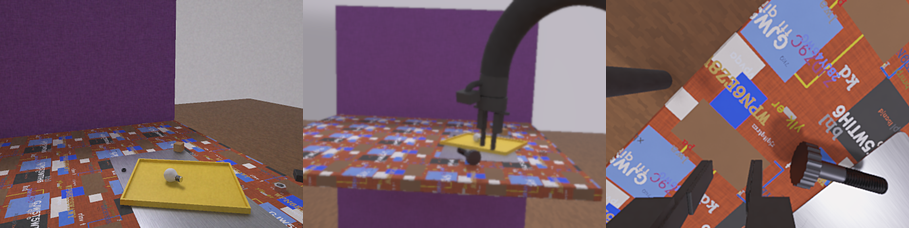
Checking: how far is point (690, 140) from the bolt @ (810, 170)? (Unit: centimetres) Tell me briefly. -> They're about 10.9 cm apart.
Is the distance from the camera to point (837, 201) smaller than the distance from the camera to the bolt @ (810, 170)? -> no
What distance is point (814, 33) from the camera at? (Unit: centimetres) Tell me briefly. -> Roughly 15.4 cm from the viewpoint.
Find the distance between point (787, 57) and the camera. (Unit: centimetres) Tell me briefly. -> Around 15.7 cm.
Estimate the true distance between point (814, 33) and point (682, 148). (Unit: centimetres) Tell me briefly. -> Close to 15.5 cm.
How far back from the lens is point (828, 125)? (Unit: centimetres) Tell me briefly. -> It's roughly 17.0 cm from the lens.
